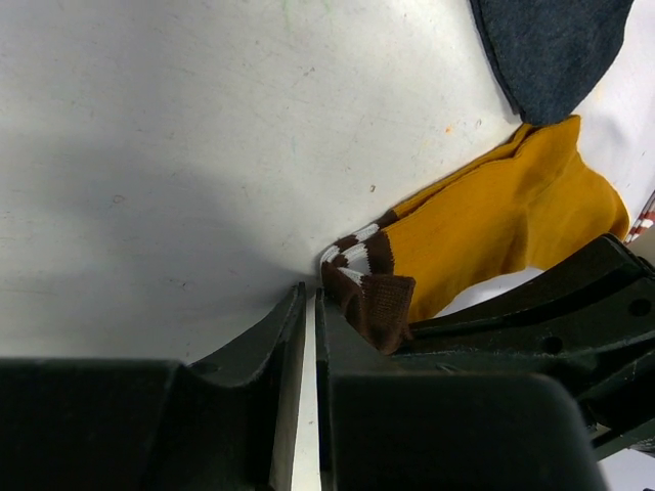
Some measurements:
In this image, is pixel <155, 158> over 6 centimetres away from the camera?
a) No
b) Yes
b
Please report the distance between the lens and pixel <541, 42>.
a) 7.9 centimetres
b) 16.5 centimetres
b
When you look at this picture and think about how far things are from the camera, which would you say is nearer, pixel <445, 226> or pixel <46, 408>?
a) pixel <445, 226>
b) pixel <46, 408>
b
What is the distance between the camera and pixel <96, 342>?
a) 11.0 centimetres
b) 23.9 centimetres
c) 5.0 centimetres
a
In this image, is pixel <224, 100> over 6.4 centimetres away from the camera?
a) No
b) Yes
b
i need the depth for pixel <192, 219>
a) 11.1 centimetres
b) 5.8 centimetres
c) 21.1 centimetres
a
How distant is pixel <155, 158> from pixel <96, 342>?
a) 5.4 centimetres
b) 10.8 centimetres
a
